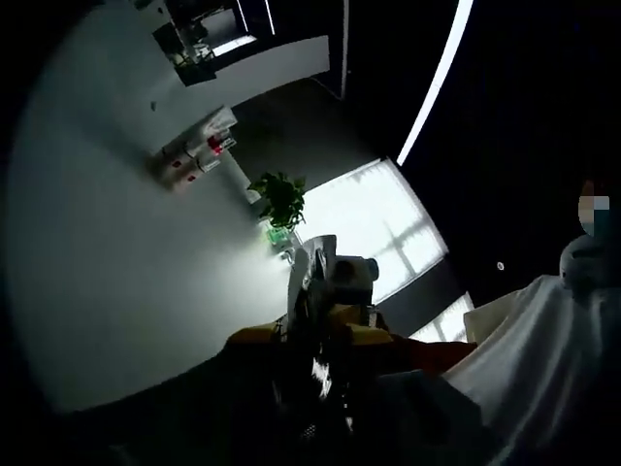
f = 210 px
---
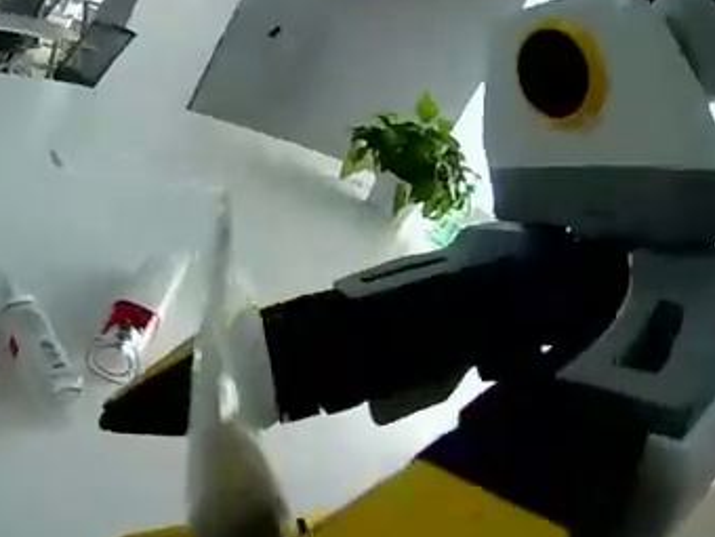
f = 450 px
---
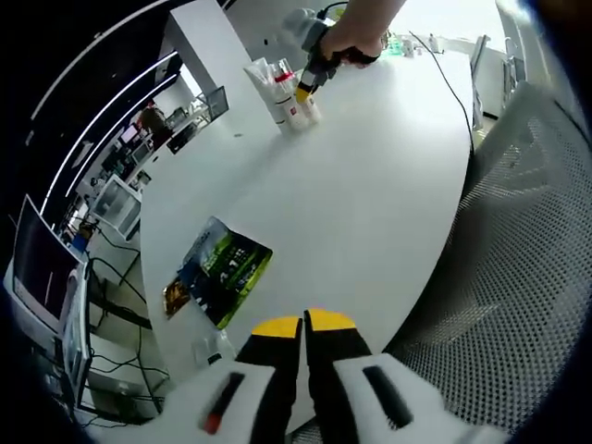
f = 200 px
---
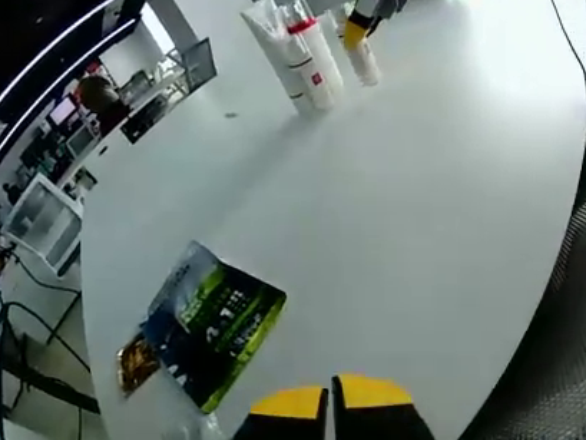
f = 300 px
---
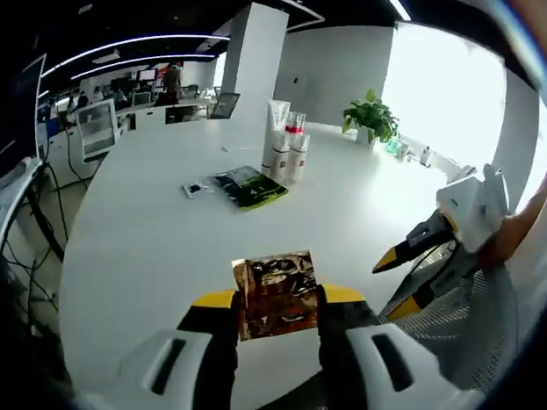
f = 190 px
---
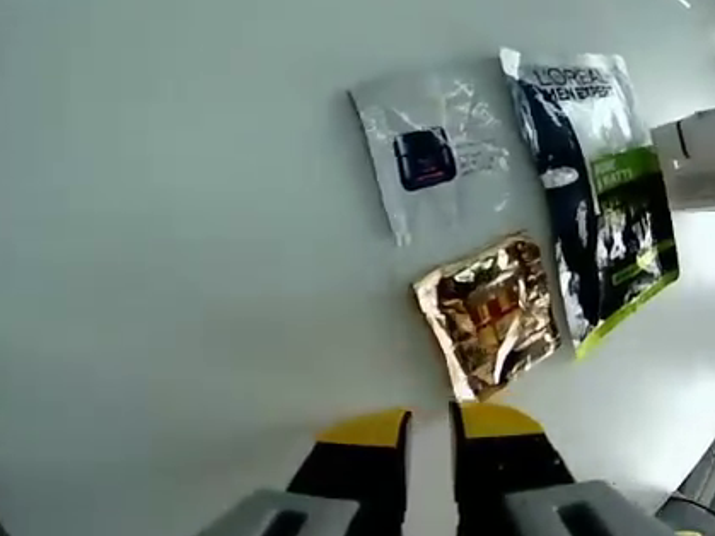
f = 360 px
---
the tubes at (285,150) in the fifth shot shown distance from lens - 1.2 ft
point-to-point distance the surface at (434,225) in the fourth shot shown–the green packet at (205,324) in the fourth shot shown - 0.7 ft
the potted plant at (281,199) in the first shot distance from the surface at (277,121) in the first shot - 8.1 ft
